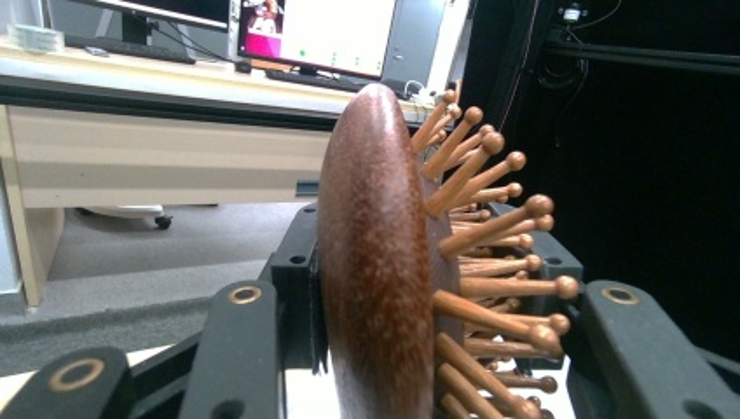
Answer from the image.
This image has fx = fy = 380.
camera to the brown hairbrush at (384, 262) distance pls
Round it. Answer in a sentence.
The brown hairbrush at (384, 262) lies at roughly 0.06 metres from the camera.

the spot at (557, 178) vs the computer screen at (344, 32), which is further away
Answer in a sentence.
Comparing the computer screen at (344, 32) and the spot at (557, 178), the more distant object is the computer screen at (344, 32).

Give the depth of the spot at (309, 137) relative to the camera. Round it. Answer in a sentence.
The estimated depth of the spot at (309, 137) from the camera is 1.34 metres.

